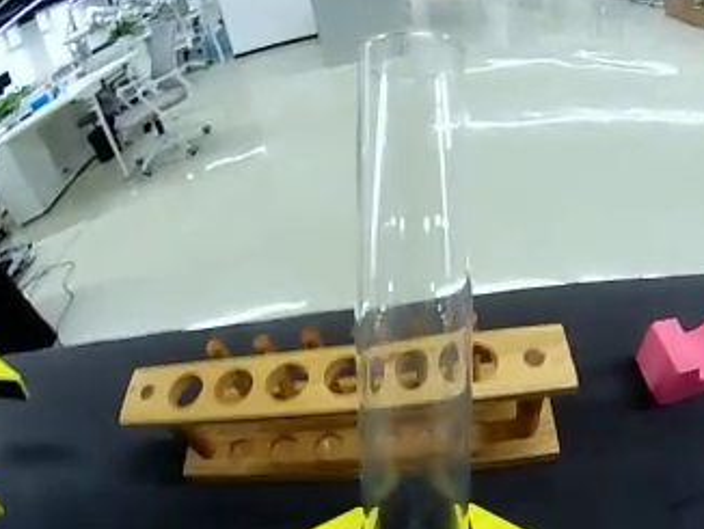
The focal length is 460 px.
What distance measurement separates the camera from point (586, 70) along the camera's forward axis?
2.840 meters

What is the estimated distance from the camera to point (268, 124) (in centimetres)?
290.7

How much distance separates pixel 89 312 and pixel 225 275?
2.387 feet

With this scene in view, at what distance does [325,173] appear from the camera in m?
2.225

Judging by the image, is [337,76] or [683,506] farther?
[337,76]

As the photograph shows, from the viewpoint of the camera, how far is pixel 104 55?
3.552 meters

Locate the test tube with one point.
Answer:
(409,337)

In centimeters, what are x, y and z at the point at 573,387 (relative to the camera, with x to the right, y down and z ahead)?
(9.6, 5.2, 17.7)

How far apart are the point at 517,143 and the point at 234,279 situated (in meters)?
1.487

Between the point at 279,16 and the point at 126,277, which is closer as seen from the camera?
the point at 126,277

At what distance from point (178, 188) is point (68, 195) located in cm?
141.4

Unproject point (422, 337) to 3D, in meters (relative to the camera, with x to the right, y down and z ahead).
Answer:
(0.013, 0.014, 0.083)

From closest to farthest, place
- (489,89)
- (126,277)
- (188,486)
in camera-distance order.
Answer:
(188,486), (126,277), (489,89)

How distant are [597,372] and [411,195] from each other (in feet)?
0.807

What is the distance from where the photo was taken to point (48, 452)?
1.039 feet

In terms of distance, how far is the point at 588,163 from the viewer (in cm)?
192.8

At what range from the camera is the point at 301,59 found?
13.290 feet

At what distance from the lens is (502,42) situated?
346.3 cm
